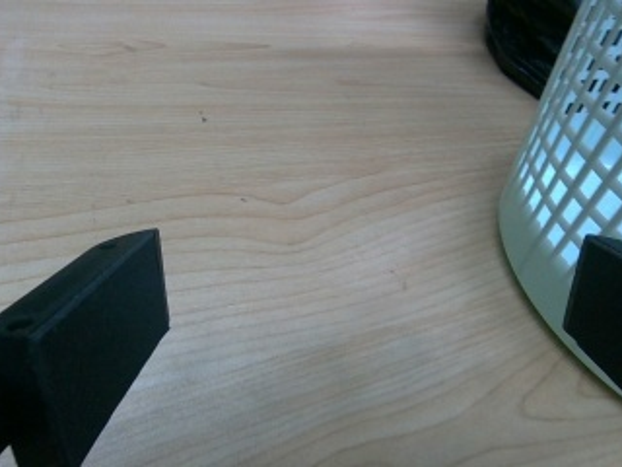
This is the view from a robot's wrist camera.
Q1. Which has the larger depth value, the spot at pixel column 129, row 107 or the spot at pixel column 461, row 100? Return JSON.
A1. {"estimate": "spot at pixel column 461, row 100"}

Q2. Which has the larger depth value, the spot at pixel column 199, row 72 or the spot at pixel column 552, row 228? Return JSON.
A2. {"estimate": "spot at pixel column 199, row 72"}

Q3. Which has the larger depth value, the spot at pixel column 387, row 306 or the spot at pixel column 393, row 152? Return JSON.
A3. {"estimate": "spot at pixel column 393, row 152"}

